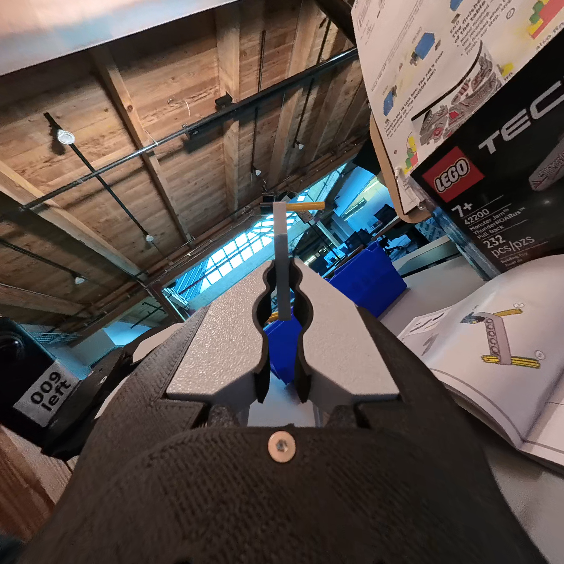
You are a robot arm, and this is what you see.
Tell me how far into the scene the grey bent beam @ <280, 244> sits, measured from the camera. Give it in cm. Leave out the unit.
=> 13.3
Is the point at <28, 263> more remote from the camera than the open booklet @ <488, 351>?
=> yes
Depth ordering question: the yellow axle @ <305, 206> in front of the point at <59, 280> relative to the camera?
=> yes
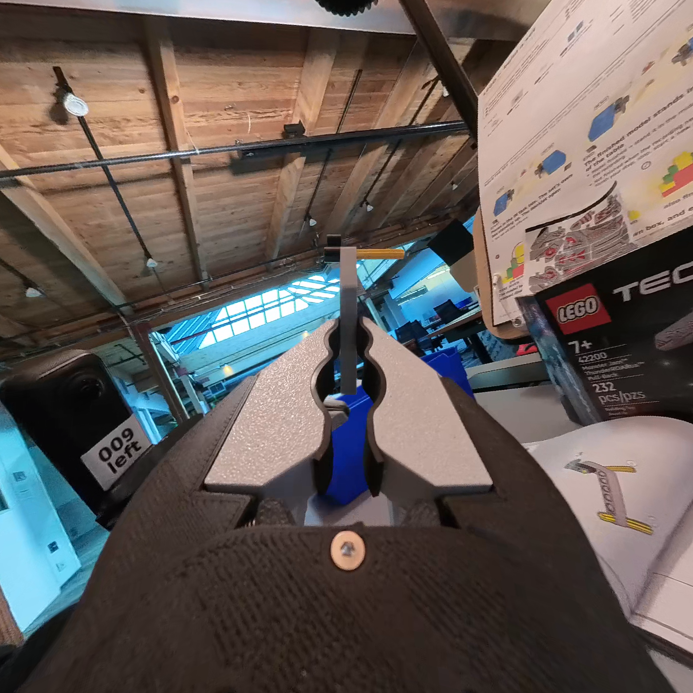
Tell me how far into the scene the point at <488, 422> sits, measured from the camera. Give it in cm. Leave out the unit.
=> 7.8
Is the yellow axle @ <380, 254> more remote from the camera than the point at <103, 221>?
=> no
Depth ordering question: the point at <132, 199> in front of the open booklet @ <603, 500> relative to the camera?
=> no
